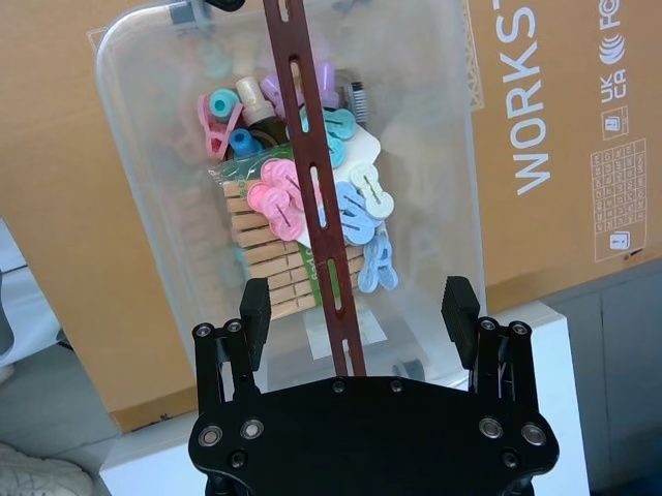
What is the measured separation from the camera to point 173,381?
417 millimetres

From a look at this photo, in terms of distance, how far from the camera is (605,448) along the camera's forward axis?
118.2 cm

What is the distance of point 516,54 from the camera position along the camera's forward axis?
1.222ft

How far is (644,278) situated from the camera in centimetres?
105.5

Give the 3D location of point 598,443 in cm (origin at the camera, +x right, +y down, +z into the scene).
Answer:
(78.6, 57.2, 117.3)

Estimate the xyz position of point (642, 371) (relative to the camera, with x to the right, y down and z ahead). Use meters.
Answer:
(0.869, 0.342, 1.112)

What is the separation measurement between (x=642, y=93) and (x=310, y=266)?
37.2 centimetres

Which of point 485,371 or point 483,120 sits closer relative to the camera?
point 485,371

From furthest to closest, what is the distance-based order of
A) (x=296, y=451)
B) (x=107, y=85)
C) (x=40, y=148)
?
(x=40, y=148), (x=107, y=85), (x=296, y=451)

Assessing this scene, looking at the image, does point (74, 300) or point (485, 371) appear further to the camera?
point (74, 300)

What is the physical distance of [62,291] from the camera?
0.37 metres

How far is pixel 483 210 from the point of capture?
0.41 m

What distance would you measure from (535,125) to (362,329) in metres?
0.26

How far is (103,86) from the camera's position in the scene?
199mm

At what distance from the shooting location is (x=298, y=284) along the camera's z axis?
365 millimetres

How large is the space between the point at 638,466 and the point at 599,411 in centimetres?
25.5

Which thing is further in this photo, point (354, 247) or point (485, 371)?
point (354, 247)

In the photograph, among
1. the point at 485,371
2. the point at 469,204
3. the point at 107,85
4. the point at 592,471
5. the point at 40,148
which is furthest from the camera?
the point at 592,471

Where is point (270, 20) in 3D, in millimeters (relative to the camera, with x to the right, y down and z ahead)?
(-27, -104, 184)

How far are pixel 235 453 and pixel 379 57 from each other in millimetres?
337

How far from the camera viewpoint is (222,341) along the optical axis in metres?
0.15

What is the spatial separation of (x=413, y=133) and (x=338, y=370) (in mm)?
232

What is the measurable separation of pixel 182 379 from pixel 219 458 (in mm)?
348
